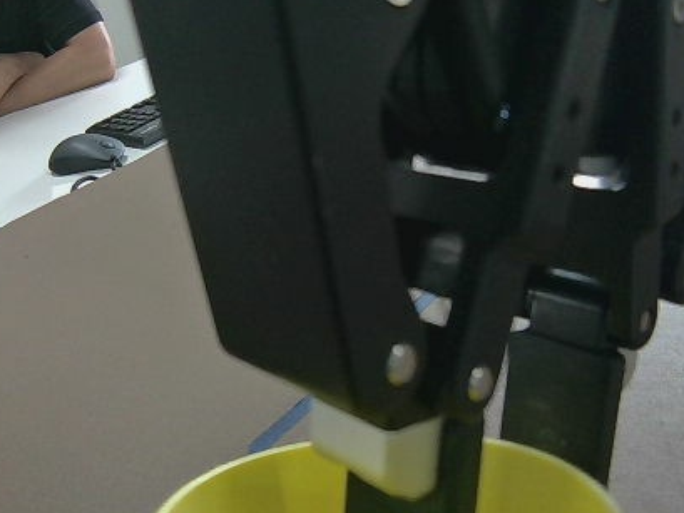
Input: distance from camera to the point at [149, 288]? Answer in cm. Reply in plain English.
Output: The point at [149, 288] sits 55.5 cm from the camera.
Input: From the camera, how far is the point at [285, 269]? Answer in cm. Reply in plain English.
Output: Seen from the camera, the point at [285, 269] lies at a depth of 9.1 cm.
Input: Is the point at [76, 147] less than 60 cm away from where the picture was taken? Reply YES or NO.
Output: NO.
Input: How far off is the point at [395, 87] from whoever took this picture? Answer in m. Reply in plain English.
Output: In camera coordinates, the point at [395, 87] has a depth of 0.101 m.
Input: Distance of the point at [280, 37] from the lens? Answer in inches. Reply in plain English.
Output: The distance from the camera to the point at [280, 37] is 3.0 in.
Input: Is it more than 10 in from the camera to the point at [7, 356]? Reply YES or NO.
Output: YES.
